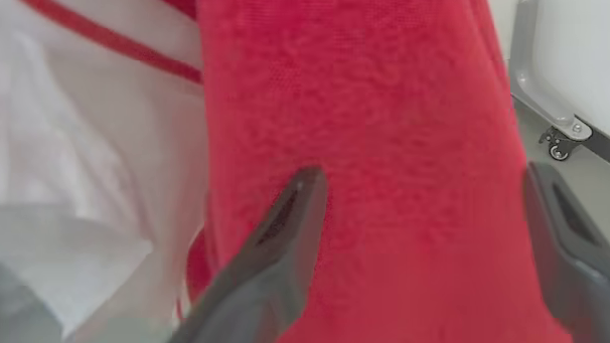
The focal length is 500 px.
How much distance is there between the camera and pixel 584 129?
75.6 cm

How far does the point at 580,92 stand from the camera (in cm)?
79.0

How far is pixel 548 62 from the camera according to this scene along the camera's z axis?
0.836 metres

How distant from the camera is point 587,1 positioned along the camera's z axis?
0.707 m

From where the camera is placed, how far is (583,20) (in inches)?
28.64

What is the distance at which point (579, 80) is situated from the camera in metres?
0.782

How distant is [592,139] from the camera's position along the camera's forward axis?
2.607 feet
